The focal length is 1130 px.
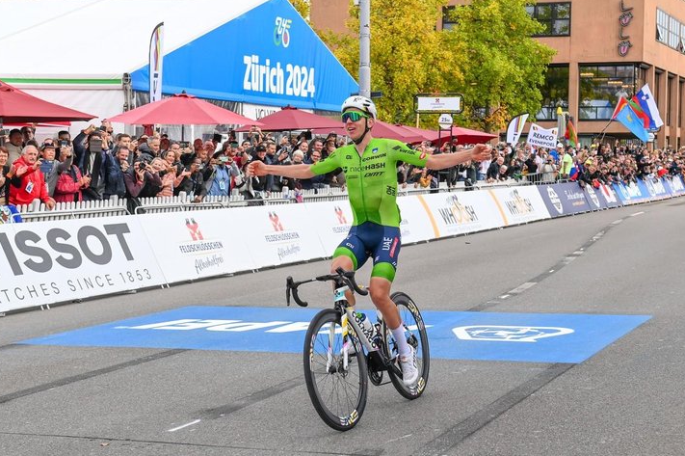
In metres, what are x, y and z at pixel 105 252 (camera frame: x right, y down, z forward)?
(-3.09, 0.31, 14.68)

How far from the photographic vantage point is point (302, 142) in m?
23.2

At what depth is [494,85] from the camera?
60.2 metres

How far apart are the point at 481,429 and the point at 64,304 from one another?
27.3 feet

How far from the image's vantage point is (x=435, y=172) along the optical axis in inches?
1252

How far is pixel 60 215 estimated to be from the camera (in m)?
14.6

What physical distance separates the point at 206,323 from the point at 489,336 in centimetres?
306

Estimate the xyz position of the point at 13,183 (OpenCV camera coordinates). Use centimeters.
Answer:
(-437, -59, 1492)

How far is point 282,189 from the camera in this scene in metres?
21.6

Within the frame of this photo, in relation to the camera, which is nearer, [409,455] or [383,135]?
[409,455]

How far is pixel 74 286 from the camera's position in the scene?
14.0 metres

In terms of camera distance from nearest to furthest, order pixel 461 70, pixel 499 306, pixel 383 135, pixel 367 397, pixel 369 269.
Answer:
pixel 367 397 → pixel 499 306 → pixel 369 269 → pixel 383 135 → pixel 461 70

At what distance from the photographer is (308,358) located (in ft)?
21.7

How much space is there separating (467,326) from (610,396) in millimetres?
3670

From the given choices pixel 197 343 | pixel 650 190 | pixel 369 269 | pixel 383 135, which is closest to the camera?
pixel 197 343

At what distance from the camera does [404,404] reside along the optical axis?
754 cm

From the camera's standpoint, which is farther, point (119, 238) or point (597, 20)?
point (597, 20)

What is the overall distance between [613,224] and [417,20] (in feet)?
79.5

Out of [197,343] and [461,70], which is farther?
[461,70]

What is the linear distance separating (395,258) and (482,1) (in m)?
55.0

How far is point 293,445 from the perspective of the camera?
20.9ft

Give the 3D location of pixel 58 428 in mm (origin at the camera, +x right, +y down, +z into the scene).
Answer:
(-1740, 1227, 6900)

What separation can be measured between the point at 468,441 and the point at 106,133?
44.2ft
